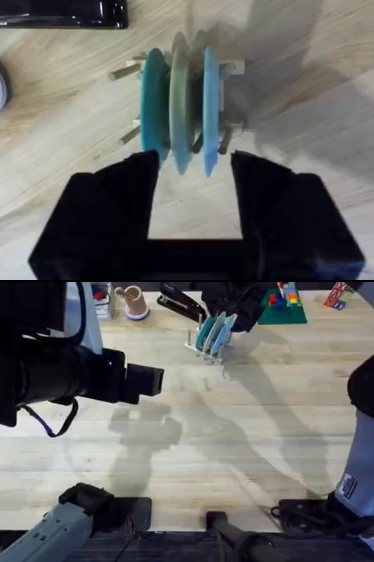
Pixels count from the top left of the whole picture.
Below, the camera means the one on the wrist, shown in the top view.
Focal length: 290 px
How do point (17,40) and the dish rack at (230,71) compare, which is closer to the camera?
The dish rack at (230,71)
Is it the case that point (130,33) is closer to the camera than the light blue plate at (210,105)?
No
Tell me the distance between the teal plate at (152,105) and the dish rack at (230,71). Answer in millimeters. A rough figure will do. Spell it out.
Ninety-nine millimetres
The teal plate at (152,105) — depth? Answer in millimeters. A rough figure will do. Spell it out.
Two hundred seventeen millimetres
